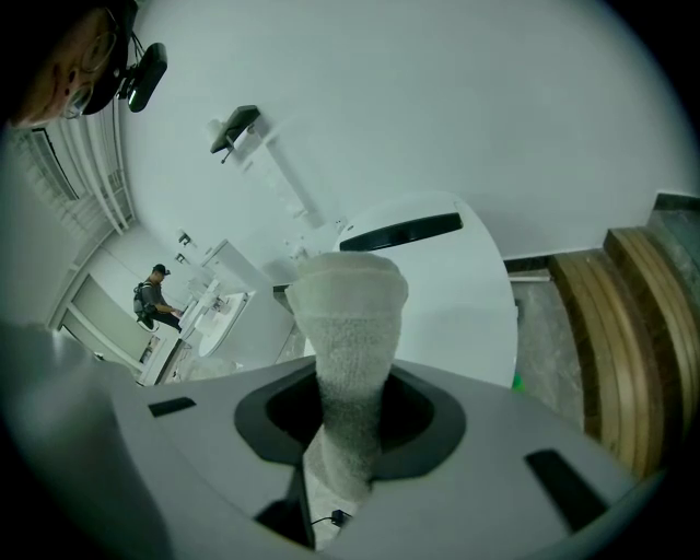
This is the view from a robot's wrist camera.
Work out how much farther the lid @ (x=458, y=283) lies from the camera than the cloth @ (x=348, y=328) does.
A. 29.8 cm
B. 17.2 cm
B
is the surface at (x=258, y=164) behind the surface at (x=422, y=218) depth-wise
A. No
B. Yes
B
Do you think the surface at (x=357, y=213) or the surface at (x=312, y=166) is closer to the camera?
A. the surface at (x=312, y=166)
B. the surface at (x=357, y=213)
A
